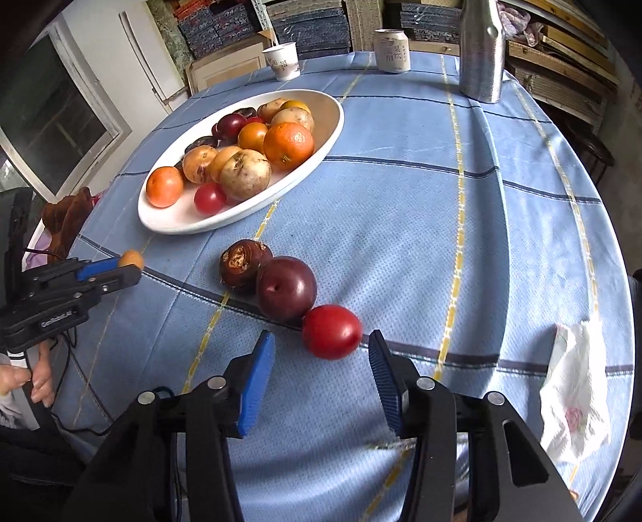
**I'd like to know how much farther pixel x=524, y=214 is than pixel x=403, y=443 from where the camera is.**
The gap is 4.9 cm.

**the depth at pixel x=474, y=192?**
Roughly 17.4 cm.

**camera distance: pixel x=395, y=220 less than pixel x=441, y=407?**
No.

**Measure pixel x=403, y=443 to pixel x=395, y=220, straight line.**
Just about 15.1 cm.

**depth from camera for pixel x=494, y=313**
Roughly 12.3 cm from the viewpoint.

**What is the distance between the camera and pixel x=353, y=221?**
That's 18.6 cm.

